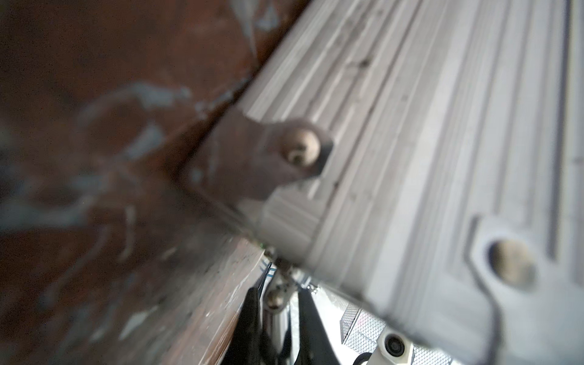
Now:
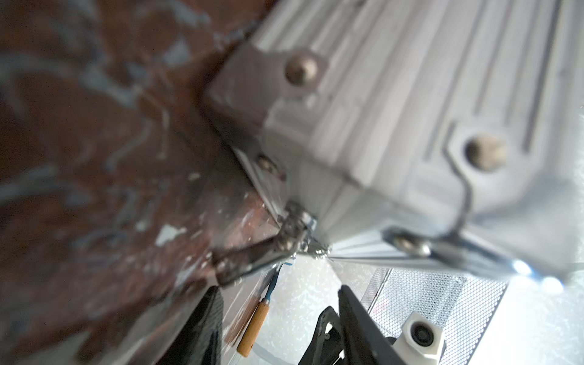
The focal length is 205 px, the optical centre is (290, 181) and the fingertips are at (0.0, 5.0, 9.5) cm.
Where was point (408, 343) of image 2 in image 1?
[382, 354]
